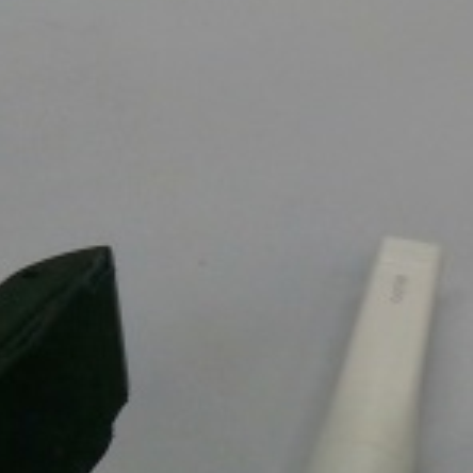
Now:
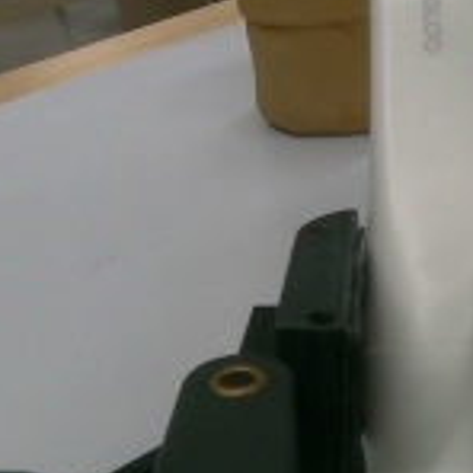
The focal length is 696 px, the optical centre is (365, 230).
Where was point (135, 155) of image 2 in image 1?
out of view
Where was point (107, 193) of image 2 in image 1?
out of view
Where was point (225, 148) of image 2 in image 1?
out of view
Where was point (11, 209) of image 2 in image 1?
out of view
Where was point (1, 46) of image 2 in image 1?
out of view
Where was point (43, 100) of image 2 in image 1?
out of view
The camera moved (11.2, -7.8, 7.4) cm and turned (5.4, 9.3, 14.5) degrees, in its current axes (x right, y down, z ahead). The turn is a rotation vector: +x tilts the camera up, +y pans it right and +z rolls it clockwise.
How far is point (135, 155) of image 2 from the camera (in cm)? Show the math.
Same point in image 1: out of view, so can't triangulate
Depth ~ 34.2 cm
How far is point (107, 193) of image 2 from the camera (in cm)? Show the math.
Same point in image 1: out of view, so can't triangulate
Depth ~ 31.5 cm
